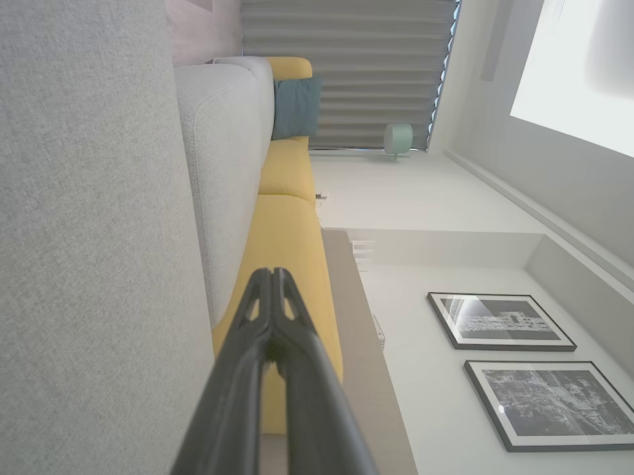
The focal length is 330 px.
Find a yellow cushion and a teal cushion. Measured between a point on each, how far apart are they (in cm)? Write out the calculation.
Yellow cushion: at (285, 241), depth ≈ 132.2 cm
Teal cushion: at (297, 92), depth ≈ 253.0 cm
Gap in the image plane ≈ 121.6 cm
Depth gap = 253.0 - 132.2 = 120.8 cm
Distance = √(gap in the image plane² + depth gap²) = √(121.6² + 120.8²) = 171.4 cm
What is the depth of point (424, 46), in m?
3.156
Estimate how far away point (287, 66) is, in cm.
253.4
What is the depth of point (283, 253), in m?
1.249
